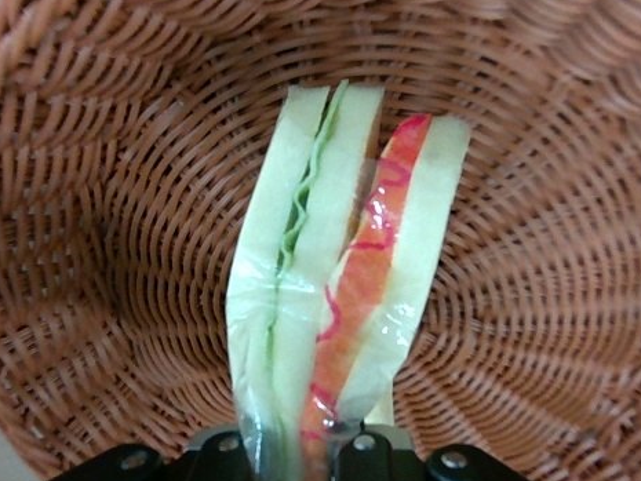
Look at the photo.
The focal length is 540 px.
Tell me how far into the scene pixel (x=465, y=316) sits, measured from the camera. Answer in centimeters. Roughly is fine. Answer in a sentence. Looking through the camera, pixel (x=465, y=316) is about 21 centimeters away.
Tell me the distance between the wicker wall at (x=75, y=239) and the wrapped sandwich at (x=337, y=292). Answer in centimeters. Roughly is fine. Answer in a sentence. The straight-line distance between the wicker wall at (x=75, y=239) and the wrapped sandwich at (x=337, y=292) is 12 centimeters.
I'd like the distance from the camera to pixel (x=120, y=170). Answer in centimeters. Roughly is fine. Answer in a sentence. Along the camera's viewing axis, pixel (x=120, y=170) is 20 centimeters out.
How far into the scene is the wicker wall at (x=75, y=239), counting from the camera, in centimeters? Roughly is fine. Answer in a sentence. As far as I can tell, the wicker wall at (x=75, y=239) is 21 centimeters from the camera.
Which would the camera see as farther away: pixel (x=579, y=414) or the wrapped sandwich at (x=337, y=292)? Answer in a sentence. Of pixel (x=579, y=414) and the wrapped sandwich at (x=337, y=292), the one farther from the camera is pixel (x=579, y=414).
Depth reading at pixel (x=15, y=124), in centimeters? Roughly is fine. Answer in a sentence. The depth of pixel (x=15, y=124) is 16 centimeters.
Estimate how far from the lens pixel (x=277, y=170) is. Answer in centimeters. Roughly is fine. Answer in a sentence. Looking through the camera, pixel (x=277, y=170) is about 15 centimeters away.
